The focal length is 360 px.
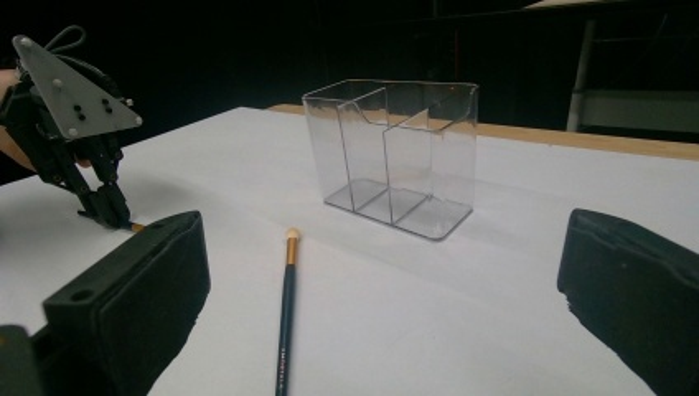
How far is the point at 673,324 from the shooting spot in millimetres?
62

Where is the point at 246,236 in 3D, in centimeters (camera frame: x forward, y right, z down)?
(30.7, -8.8, 3.3)

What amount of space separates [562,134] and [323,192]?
12.94 inches

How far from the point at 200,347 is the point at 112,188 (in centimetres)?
22.8

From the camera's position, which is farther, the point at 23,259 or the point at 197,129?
the point at 197,129

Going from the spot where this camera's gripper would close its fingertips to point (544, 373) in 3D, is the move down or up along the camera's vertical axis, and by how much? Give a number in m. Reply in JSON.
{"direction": "down", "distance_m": 0.077}

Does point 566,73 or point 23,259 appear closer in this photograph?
point 23,259

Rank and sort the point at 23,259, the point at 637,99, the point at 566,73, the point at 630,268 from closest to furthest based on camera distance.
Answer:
the point at 630,268 → the point at 23,259 → the point at 637,99 → the point at 566,73

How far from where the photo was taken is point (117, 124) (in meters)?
0.309

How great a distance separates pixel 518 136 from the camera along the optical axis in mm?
472

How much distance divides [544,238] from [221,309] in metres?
0.228

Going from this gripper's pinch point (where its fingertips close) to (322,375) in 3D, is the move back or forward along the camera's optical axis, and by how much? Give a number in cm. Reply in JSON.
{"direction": "forward", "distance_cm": 7.0}

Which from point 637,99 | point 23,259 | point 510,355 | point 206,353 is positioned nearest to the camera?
point 510,355

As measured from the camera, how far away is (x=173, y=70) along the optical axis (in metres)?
1.004

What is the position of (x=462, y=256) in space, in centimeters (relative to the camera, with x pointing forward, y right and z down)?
(25.0, 7.9, 4.1)

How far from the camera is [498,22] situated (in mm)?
1029

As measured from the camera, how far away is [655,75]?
140.8 cm

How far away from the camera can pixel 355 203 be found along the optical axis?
0.310 metres

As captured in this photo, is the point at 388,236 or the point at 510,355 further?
the point at 388,236

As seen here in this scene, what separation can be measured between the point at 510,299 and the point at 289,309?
132 mm

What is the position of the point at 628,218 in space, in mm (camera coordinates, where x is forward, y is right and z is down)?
(263, 207, 15)

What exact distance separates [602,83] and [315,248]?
167.6cm

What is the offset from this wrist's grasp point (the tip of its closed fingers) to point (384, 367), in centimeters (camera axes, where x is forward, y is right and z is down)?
(7.0, 1.0, 8.0)

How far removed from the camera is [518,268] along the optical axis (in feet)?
0.761

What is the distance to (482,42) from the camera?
1707 mm

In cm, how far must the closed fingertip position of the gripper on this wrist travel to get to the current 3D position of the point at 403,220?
16.9

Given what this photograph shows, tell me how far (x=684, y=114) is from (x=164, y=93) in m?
1.781
